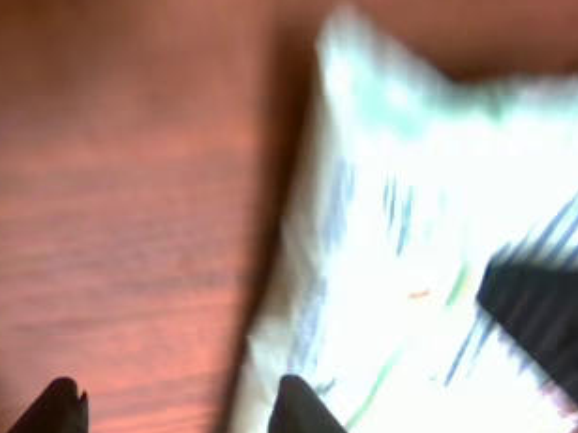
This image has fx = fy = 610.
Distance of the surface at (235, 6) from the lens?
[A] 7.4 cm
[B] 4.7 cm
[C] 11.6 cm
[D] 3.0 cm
C
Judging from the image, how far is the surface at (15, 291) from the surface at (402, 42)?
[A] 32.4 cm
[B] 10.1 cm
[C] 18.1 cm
B
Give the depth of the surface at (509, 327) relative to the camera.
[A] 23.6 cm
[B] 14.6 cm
B
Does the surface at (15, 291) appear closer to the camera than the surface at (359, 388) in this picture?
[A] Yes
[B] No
A
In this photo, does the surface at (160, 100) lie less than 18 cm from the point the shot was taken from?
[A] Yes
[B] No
A
